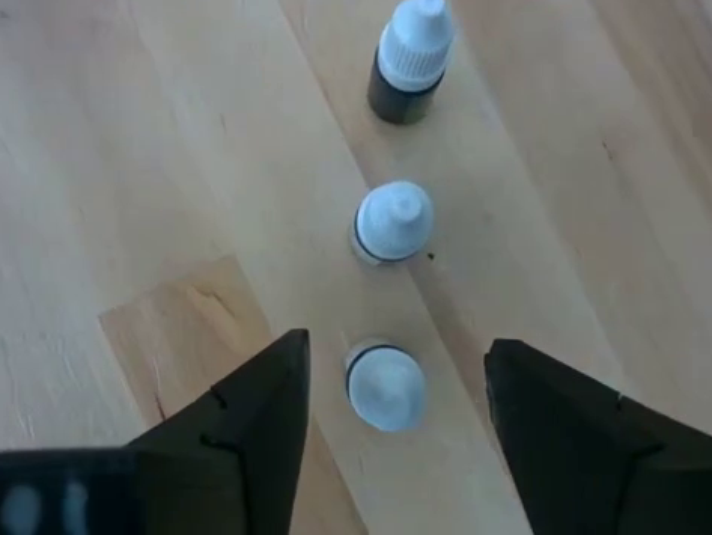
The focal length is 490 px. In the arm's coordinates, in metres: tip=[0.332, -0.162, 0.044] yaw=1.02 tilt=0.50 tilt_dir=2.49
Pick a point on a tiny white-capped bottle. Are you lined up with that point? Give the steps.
Tiny white-capped bottle: pixel (383, 371)
Spot straight below the gripper: (404, 353)
Offset right in the image ≈ -0.006 m
Offset up in the image ≈ -0.004 m
Image right, in the arm's axes = (cos(yaw), sin(yaw)) = (cos(1.02), sin(1.02)) = (0.523, 0.852)
Image up, in the arm's axes = (-sin(yaw), cos(yaw)) = (-0.852, 0.523)
Move = offset right × image right + offset up × image up = -0.006 × (0.523, 0.852) + (-0.004) × (-0.852, 0.523) = (0.000, -0.007) m
New position = tip + move = (0.332, -0.162) + (0.000, -0.007) = (0.332, -0.169) m
Length of the move = √(0.000² + (-0.007)²) = 0.007 m
Lined up (within 0.02 m)? 0.007 < 0.02, so yes
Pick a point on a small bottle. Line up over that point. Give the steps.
Small bottle: pixel (410, 62)
Spot straight below the gripper: (404, 353)
Offset right in the image ≈ 0.001 m
Offset up in the image ≈ 0.067 m
Image right, in the arm's axes = (cos(yaw), sin(yaw)) = (cos(1.02), sin(1.02)) = (0.523, 0.852)
Image up, in the arm's axes = (-sin(yaw), cos(yaw)) = (-0.852, 0.523)
Move = offset right × image right + offset up × image up = 0.001 × (0.523, 0.852) + 0.067 × (-0.852, 0.523) = (-0.057, 0.036) m
New position = tip + move = (0.332, -0.162) + (-0.057, 0.036) = (0.275, -0.126) m
Length of the move = √((-0.057)² + 0.036²) = 0.067 m
Already lined up (within 0.02 m)? 0.067 ≥ 0.02, so no
